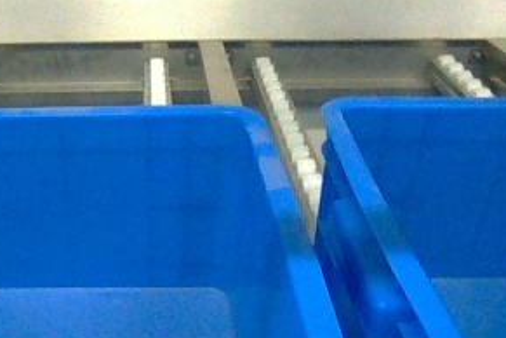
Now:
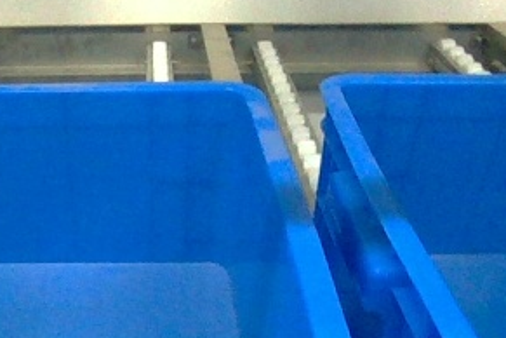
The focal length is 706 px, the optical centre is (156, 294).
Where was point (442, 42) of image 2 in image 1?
[441, 58]
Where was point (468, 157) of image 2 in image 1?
[471, 180]
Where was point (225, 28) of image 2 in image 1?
[222, 45]
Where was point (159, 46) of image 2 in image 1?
[156, 63]
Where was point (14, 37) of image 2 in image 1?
[11, 54]
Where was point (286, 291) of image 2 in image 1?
[287, 326]
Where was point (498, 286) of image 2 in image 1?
[502, 311]
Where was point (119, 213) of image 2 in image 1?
[116, 237]
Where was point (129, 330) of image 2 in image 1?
out of view
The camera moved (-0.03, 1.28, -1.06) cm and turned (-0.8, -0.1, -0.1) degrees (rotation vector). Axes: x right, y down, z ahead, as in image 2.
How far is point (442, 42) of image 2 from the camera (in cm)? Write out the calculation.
In image 1: (441, 58)
Lens distortion: small
Corrected for the turn = (441, 58) rotated by (0.8, 0.1, 0.1) degrees = (444, 47)
Shift in y = 47 - 42 = 5 px, too small to triangulate
Depth by eye ≈ 109.4 cm
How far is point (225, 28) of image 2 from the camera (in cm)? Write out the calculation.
In image 1: (222, 45)
Lens distortion: small
Corrected for the turn = (222, 45) rotated by (0.8, 0.1, 0.1) degrees = (224, 34)
Shift in y = 34 - 28 = 6 px, too small to triangulate
Depth by eye ≈ 106.7 cm
